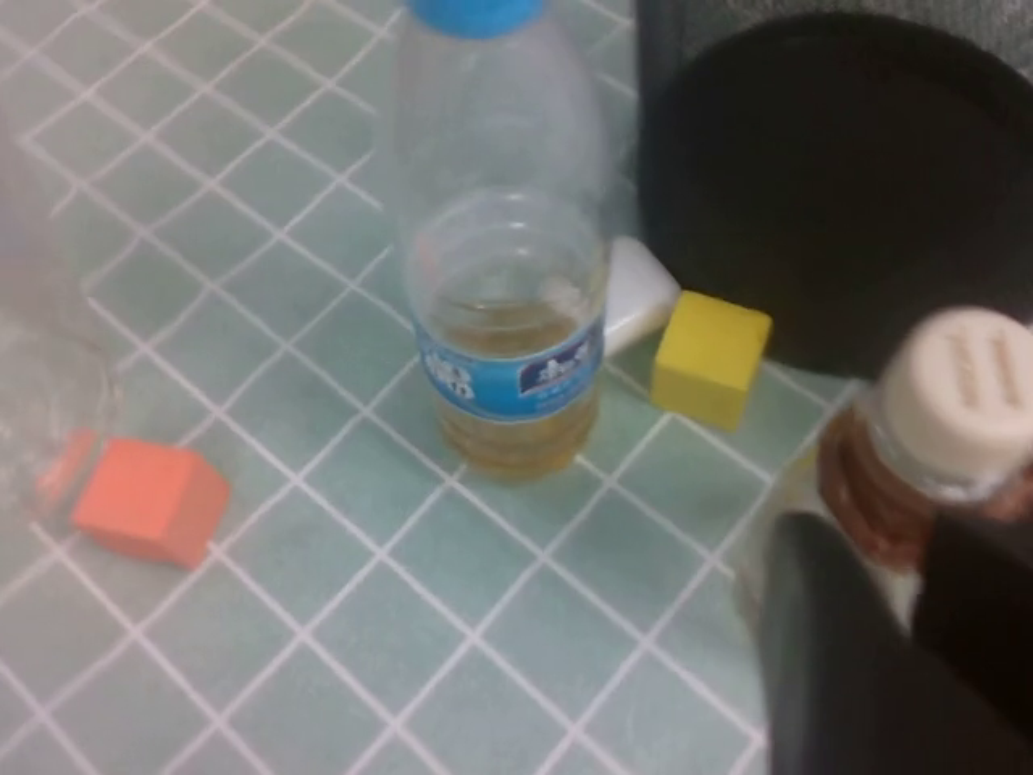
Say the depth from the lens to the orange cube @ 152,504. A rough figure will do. Close to 36cm.
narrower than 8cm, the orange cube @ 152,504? Yes.
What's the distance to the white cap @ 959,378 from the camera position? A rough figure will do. Approximately 22cm.
